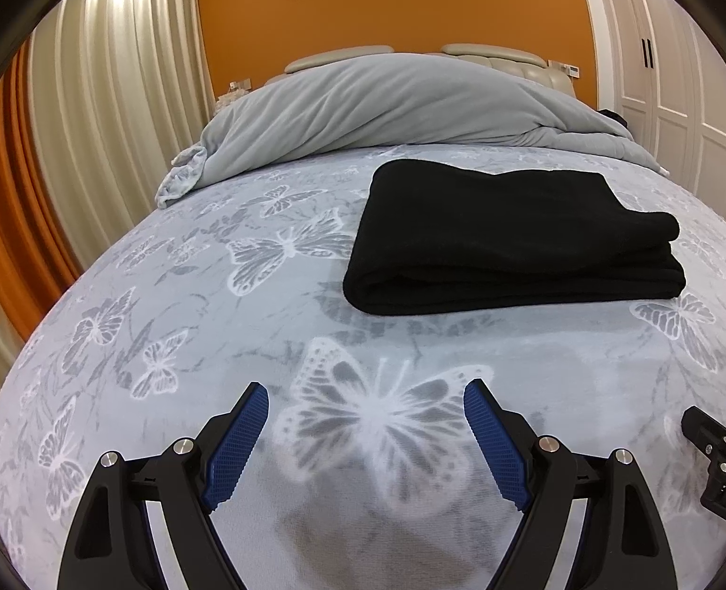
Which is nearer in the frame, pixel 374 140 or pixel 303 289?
pixel 303 289

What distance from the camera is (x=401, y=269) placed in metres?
0.172

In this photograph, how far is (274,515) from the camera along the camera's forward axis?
0.326ft

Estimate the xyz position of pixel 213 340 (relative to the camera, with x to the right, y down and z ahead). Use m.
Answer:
(-0.114, 0.033, 0.199)

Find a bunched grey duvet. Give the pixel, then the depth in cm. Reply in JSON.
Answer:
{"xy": [389, 106], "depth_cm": 59.8}

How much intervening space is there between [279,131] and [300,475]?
734mm

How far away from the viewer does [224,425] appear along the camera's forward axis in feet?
0.267

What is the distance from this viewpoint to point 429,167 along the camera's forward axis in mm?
273

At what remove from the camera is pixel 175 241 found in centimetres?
38.9

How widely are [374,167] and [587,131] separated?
817mm

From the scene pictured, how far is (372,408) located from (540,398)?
9.0cm

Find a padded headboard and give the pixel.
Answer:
(459,53)

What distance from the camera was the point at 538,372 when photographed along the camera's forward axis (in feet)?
0.453

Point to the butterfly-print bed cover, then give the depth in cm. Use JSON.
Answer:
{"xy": [176, 322], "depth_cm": 22.2}

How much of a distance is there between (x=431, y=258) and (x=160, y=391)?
0.670ft

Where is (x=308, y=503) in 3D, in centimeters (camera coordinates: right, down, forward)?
(-2.5, 9.2, 10.4)

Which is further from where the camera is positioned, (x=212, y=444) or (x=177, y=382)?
(x=177, y=382)

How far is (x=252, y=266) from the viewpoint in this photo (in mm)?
279

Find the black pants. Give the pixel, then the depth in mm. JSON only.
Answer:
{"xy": [506, 237], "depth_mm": 172}

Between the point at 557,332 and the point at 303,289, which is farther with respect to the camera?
the point at 303,289

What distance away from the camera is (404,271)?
17.2 cm
